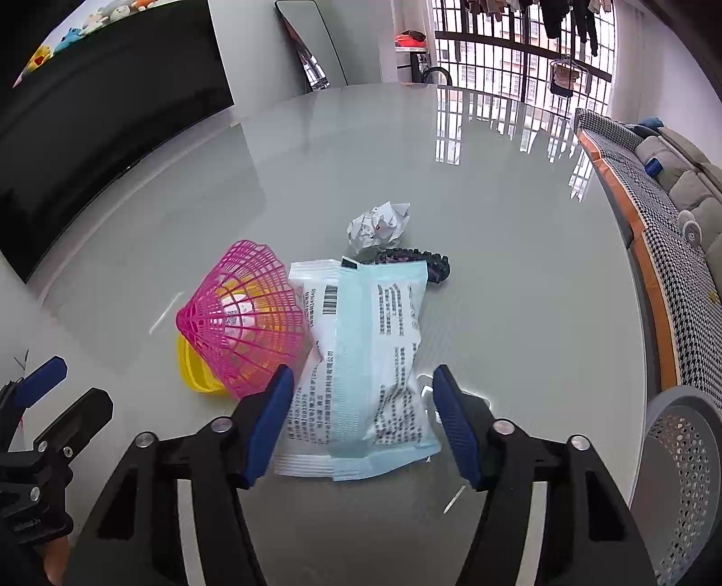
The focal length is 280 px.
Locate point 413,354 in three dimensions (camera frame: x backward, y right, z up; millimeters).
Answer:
(-114, 22, -19)

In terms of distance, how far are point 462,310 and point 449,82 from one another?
3.395 m

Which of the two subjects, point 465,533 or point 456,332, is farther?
point 456,332

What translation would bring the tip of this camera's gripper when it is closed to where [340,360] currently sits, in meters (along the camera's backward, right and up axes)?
(0.022, -0.010, 0.016)

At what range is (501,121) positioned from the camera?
0.376 m

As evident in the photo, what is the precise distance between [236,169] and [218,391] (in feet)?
1.116

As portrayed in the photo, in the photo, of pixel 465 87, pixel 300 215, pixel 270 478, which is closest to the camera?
pixel 270 478

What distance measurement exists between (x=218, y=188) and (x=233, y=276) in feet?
0.917

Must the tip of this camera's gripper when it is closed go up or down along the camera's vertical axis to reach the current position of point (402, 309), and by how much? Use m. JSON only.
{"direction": "up", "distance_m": 0.036}

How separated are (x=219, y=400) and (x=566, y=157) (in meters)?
0.505

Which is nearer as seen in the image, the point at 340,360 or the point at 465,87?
the point at 340,360

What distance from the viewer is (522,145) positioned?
0.997 feet

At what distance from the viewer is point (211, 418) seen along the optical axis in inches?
5.13

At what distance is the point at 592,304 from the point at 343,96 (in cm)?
74.1

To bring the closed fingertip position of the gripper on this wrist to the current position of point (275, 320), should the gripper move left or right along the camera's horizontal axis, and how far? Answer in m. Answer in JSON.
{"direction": "left", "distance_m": 0.039}

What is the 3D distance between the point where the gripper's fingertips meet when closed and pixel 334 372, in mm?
29

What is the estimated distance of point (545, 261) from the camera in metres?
0.171

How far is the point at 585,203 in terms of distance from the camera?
214 mm

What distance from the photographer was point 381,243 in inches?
6.59

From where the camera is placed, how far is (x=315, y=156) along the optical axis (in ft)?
1.028

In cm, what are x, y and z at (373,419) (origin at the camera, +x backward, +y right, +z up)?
(-10.3, 0.4, -4.4)

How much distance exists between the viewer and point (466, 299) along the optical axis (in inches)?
6.23

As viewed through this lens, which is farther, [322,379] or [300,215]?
[300,215]

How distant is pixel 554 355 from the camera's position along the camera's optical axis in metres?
0.129

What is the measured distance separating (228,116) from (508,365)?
1.751 m

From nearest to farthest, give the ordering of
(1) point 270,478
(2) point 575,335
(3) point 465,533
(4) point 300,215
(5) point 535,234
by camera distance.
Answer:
(3) point 465,533
(1) point 270,478
(2) point 575,335
(5) point 535,234
(4) point 300,215

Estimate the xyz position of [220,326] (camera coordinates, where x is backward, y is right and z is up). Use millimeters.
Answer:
(-105, -59, -8)
